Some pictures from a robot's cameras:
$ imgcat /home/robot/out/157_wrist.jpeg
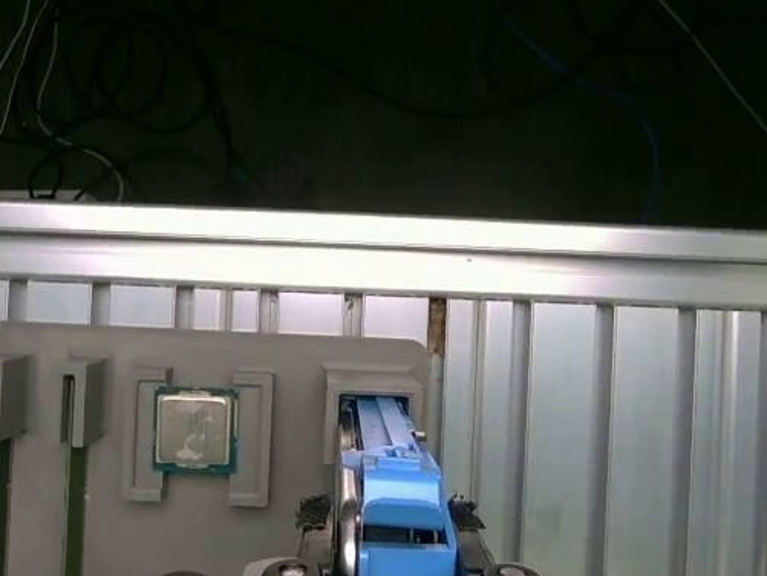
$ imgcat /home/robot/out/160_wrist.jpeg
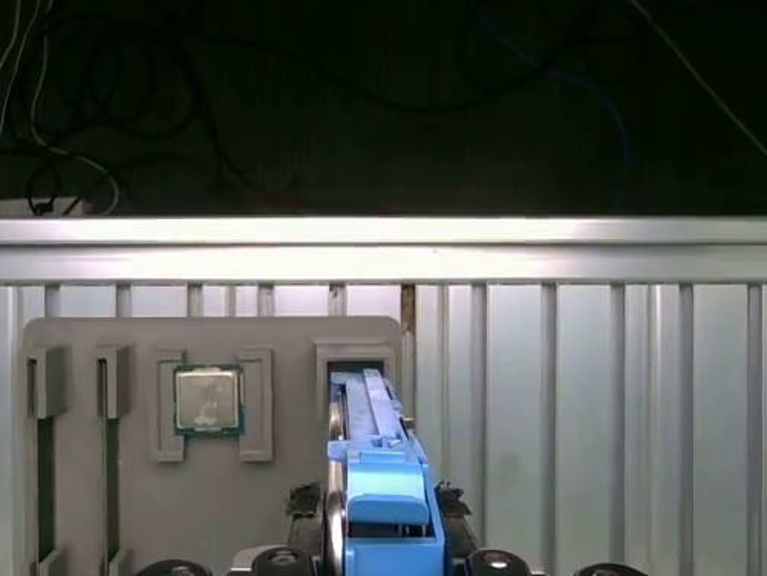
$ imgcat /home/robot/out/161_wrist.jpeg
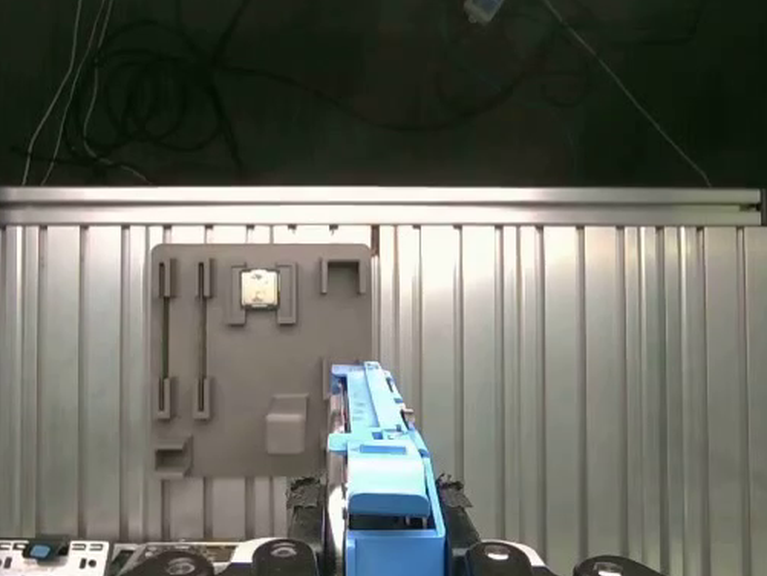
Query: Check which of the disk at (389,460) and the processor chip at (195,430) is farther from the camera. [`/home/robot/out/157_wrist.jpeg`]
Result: processor chip
